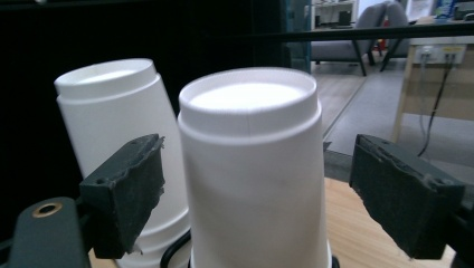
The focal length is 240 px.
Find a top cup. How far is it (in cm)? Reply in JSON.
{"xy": [252, 168], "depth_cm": 9.4}
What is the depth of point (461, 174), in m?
1.349
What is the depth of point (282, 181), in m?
0.099
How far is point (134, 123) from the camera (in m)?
0.151
